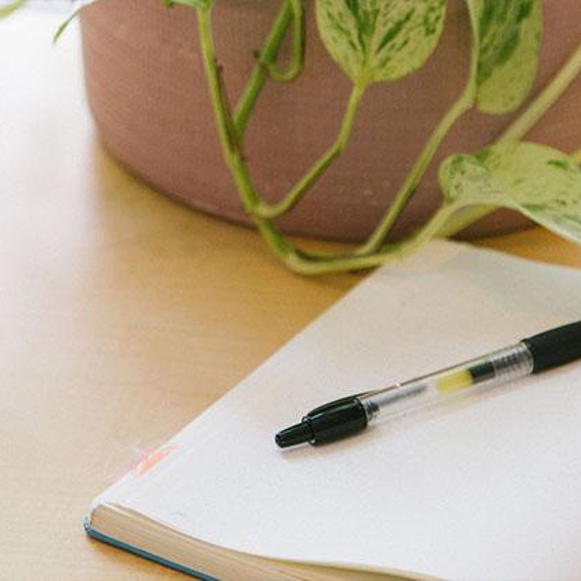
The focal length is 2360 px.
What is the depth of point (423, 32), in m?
0.717
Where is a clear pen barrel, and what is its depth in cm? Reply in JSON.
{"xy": [448, 382], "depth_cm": 70.2}
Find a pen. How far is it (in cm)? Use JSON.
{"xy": [475, 375], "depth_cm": 70.4}
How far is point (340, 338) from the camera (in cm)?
73.3
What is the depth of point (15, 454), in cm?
69.6
